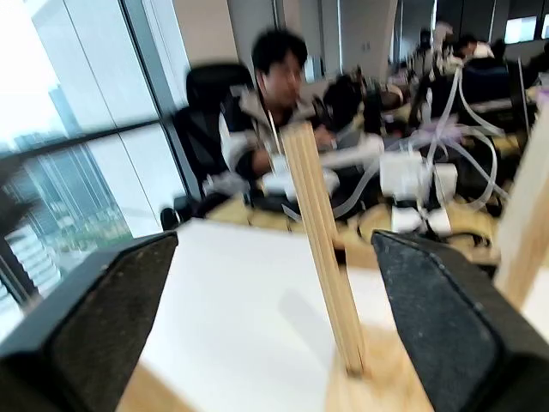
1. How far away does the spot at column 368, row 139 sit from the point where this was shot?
Around 0.680m.
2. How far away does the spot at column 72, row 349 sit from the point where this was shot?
Around 0.053m.
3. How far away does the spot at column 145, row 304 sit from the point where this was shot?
Around 0.077m.
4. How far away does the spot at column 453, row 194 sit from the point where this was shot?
Around 0.511m.
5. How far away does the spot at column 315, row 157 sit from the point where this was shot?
Around 0.188m.
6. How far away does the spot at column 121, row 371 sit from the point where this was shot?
Around 0.066m.
